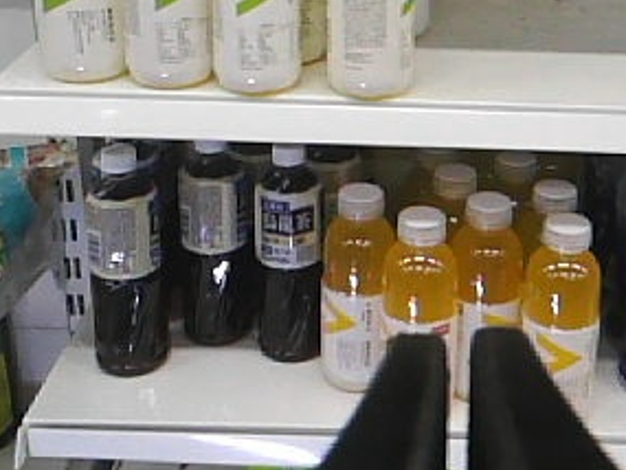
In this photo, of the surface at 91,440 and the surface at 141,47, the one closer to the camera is the surface at 141,47.
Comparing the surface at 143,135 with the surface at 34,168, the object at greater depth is the surface at 34,168.
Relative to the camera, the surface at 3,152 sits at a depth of 48.2 in.
